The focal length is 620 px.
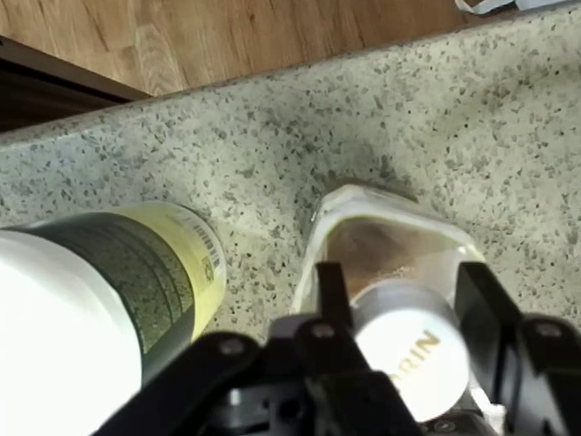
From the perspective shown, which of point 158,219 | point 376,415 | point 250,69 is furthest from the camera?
point 250,69

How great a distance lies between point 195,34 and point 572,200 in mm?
978

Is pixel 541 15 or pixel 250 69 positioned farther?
pixel 250 69

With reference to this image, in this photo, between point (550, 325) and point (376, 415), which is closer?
point (376, 415)

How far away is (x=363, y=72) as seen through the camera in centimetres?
35.5

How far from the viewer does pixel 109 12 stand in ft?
3.968

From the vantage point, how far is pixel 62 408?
15.9 cm

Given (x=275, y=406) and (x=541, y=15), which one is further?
(x=541, y=15)

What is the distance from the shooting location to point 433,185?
14.11 inches

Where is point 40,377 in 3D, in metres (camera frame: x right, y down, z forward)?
(-0.064, 0.041, 0.157)

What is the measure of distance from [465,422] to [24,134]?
1.001 feet

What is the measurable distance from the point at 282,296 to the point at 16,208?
0.166m

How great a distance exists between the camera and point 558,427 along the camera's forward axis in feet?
0.312

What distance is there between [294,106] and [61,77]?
339mm

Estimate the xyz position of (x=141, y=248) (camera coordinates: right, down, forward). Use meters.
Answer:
(-0.056, 0.011, 0.231)

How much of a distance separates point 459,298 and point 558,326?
4.0 centimetres

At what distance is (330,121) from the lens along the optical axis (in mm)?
358

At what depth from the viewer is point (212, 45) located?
3.954 feet

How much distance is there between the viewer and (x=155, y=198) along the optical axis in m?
0.365

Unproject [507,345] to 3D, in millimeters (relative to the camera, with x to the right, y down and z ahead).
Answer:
(49, 29, 139)

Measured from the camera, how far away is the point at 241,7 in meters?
1.197

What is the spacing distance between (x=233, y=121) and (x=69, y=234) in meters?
0.176

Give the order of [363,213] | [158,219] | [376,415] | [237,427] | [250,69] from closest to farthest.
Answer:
[376,415], [237,427], [363,213], [158,219], [250,69]
